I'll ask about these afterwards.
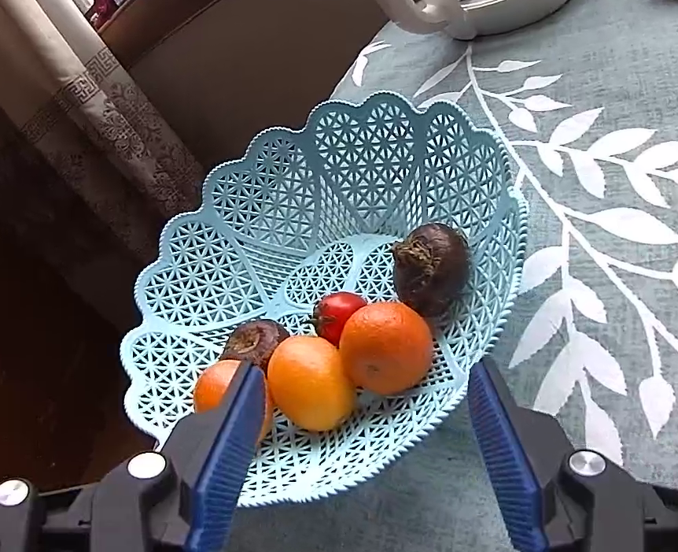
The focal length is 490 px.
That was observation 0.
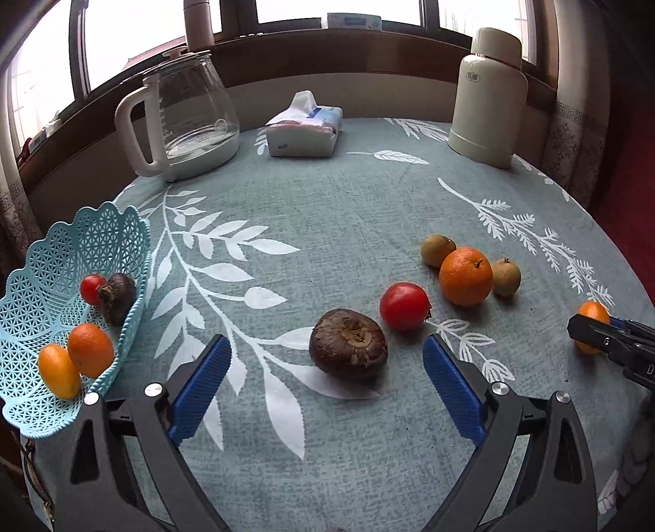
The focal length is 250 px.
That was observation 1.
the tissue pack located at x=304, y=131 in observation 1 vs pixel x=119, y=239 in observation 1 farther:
the tissue pack located at x=304, y=131 in observation 1
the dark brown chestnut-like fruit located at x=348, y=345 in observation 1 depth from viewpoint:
119 millimeters
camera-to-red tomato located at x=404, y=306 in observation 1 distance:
135 millimeters
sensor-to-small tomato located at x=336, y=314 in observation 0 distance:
221 millimeters
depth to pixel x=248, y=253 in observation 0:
298 millimeters
